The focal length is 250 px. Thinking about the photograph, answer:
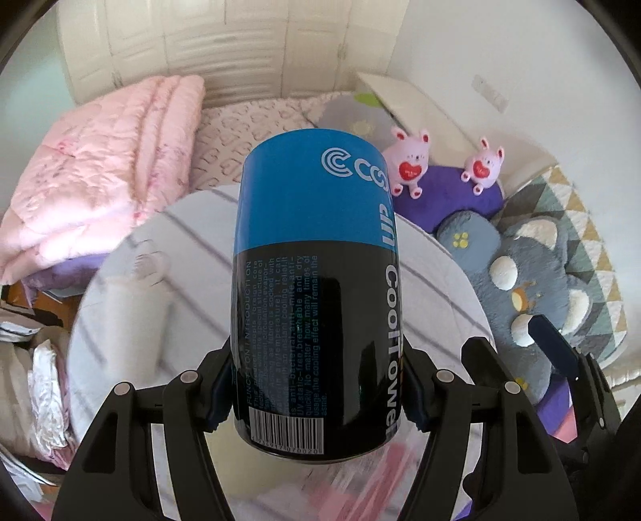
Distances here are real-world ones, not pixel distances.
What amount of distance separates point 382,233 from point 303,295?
0.035m

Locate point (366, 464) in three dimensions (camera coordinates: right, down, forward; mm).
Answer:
(38, 151, 138)

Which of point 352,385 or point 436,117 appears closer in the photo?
point 352,385

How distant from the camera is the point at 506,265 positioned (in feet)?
1.773

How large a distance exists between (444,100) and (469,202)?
0.898 meters

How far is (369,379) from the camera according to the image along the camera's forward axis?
0.070m

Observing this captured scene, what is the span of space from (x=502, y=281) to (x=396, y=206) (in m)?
0.382

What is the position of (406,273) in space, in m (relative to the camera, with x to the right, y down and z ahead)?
(0.110, 0.012, 0.283)

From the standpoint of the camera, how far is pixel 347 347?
70 millimetres

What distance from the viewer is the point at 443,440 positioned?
0.045 metres

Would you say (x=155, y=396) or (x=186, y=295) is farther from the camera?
(x=186, y=295)

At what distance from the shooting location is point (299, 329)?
7.0 centimetres

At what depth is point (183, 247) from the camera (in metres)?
0.257

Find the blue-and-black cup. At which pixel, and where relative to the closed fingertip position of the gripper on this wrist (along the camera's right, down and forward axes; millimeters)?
[317, 288], offset (1, -28, -58)

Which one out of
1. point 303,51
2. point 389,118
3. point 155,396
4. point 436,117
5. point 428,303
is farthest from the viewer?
point 303,51

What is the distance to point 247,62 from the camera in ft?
3.888

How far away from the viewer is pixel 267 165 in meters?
0.085

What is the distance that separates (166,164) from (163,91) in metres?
0.557
